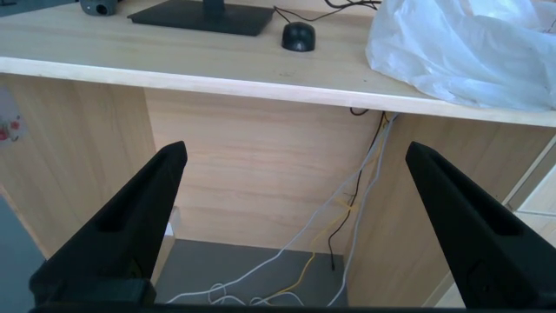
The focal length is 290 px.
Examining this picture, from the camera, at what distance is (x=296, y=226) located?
1172mm

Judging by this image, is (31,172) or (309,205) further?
(309,205)

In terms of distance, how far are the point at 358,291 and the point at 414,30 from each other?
3.128ft

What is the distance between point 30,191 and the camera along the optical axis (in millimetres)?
545

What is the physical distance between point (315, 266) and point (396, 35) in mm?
1038

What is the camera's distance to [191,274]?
1.16 m

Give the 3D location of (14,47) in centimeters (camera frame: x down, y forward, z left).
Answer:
(-14.0, 35.0, 32.2)

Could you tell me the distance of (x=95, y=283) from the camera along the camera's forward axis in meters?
0.07

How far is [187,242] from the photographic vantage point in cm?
124.9

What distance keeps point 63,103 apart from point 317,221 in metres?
0.90

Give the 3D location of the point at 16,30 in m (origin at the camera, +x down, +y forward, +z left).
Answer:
(-0.190, 0.415, 0.379)

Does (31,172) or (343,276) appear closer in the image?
(31,172)

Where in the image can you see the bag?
(470,43)

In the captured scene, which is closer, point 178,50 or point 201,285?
point 178,50

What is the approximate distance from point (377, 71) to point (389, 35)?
0.153 ft

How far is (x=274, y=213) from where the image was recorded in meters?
1.14

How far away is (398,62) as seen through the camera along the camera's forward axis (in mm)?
359

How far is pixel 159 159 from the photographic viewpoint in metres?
0.11
